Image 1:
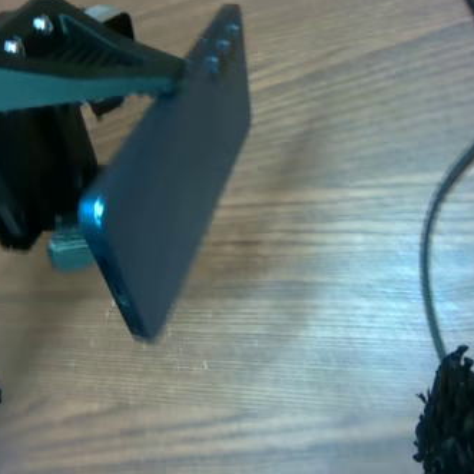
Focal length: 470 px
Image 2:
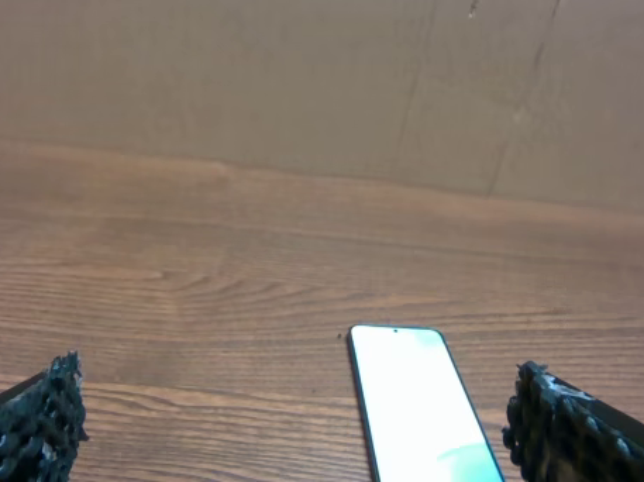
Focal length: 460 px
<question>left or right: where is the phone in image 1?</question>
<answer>Left</answer>
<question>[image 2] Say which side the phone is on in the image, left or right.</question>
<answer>Right</answer>
